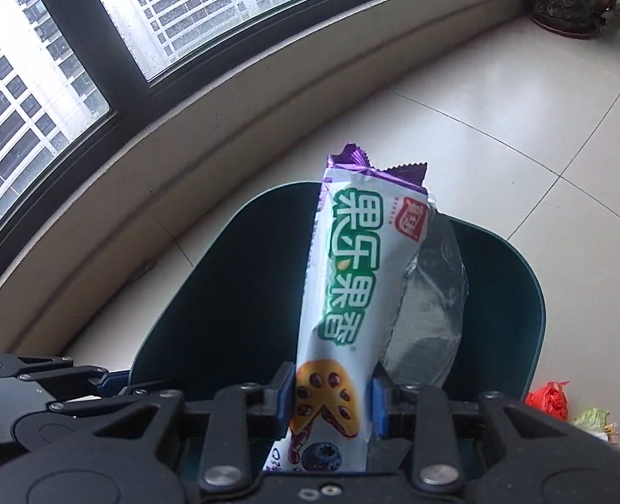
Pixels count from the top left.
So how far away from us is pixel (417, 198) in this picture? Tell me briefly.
About 11.5 cm from the camera.
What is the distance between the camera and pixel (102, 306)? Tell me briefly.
Maybe 63.9 cm.
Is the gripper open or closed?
The gripper is partly closed, with its jaws around a packet.
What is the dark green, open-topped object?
It is a bin.
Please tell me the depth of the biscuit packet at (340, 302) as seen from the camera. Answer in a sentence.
Its depth is about 11.4 cm.
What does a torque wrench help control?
How tightly a bolt is turned
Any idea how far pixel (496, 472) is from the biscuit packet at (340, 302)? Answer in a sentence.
It comes to 7.2 cm.
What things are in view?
In view are a gripper holding a snack packet, a dark green bin, clear plastic, a tiled floor, a window with buildings outside, a pot, and some red and pale green items on the floor.
